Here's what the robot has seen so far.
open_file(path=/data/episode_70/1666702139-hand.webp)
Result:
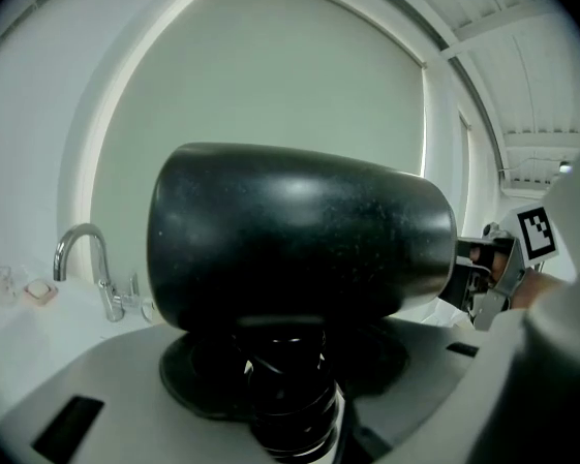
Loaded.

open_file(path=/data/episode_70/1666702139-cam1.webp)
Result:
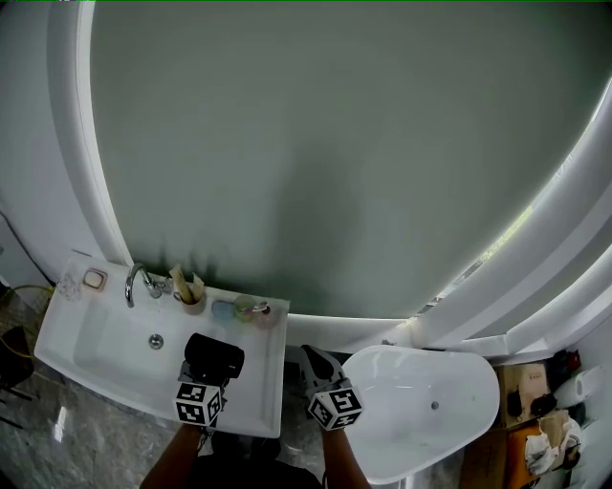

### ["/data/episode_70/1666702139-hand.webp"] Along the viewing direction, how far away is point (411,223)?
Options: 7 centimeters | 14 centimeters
7 centimeters

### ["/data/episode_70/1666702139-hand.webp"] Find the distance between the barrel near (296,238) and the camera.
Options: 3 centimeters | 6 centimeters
6 centimeters

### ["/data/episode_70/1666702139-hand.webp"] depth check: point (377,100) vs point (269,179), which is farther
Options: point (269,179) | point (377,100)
point (377,100)

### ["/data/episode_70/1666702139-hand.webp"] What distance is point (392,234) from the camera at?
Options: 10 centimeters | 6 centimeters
6 centimeters

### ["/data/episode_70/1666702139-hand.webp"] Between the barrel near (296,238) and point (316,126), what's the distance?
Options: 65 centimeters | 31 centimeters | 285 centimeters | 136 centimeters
65 centimeters

